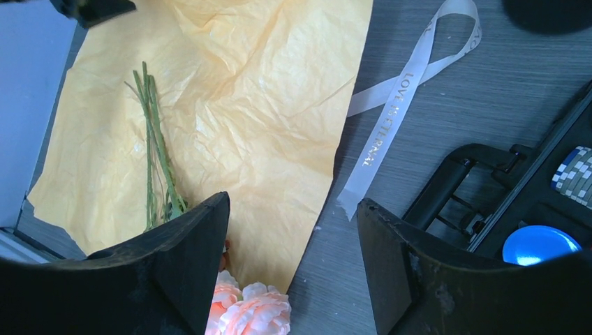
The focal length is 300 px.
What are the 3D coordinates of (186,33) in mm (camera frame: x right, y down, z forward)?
(-157, -190, 424)

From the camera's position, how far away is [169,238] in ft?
0.29

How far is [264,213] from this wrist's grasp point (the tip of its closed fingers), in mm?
237

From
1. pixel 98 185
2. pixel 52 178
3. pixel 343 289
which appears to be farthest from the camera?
pixel 52 178

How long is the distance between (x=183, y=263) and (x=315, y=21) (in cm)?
27.6

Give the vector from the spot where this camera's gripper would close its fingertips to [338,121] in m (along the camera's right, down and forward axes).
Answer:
(0.045, -0.066, 0.162)

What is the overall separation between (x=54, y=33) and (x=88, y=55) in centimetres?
14.7

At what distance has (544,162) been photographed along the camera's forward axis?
23.9cm

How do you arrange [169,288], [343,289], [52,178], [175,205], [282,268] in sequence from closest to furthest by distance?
[169,288]
[343,289]
[282,268]
[175,205]
[52,178]

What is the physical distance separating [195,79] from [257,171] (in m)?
0.18

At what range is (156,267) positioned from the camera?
73 millimetres

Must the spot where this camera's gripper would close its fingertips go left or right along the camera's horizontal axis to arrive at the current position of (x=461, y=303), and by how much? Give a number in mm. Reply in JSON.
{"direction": "right", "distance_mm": 34}

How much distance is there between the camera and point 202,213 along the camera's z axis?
11.3 cm

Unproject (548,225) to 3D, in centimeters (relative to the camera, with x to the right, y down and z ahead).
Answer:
(19.7, 4.5, 23.4)

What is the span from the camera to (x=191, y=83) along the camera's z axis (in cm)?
45.3

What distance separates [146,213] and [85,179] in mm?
166

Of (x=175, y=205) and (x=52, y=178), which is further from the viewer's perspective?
(x=52, y=178)

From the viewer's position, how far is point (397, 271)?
90 mm

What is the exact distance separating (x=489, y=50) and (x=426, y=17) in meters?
0.08

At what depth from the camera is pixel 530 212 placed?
239mm

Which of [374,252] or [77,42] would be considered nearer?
[374,252]

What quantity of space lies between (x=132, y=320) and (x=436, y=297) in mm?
67

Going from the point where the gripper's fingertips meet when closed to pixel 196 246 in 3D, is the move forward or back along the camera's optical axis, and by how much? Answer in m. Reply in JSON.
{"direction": "back", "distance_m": 0.046}

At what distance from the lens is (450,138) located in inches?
12.43

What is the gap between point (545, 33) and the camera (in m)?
0.29

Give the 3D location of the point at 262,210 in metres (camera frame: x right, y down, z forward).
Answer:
(-0.044, 0.053, 0.382)

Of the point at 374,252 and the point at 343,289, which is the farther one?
the point at 343,289
